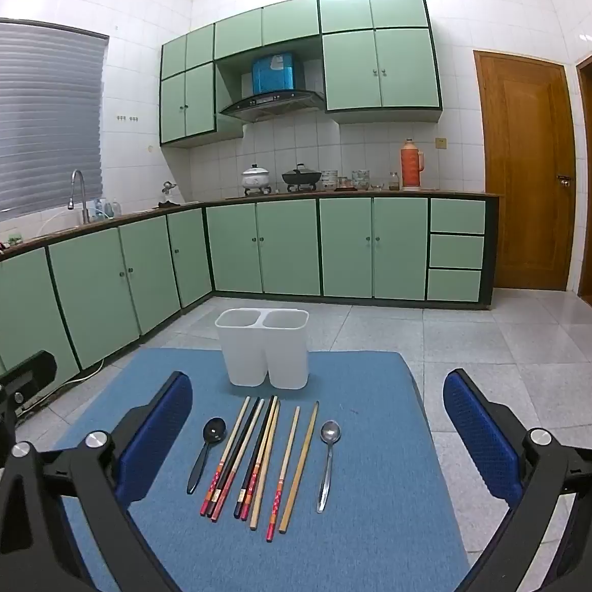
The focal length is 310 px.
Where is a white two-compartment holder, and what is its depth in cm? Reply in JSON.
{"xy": [259, 341], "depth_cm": 48.1}
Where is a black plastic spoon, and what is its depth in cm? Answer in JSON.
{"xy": [214, 429], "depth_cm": 40.1}
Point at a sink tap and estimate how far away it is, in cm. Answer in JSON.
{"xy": [76, 172], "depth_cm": 140.8}
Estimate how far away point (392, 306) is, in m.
2.106
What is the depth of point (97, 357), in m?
1.366
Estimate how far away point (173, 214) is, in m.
1.959
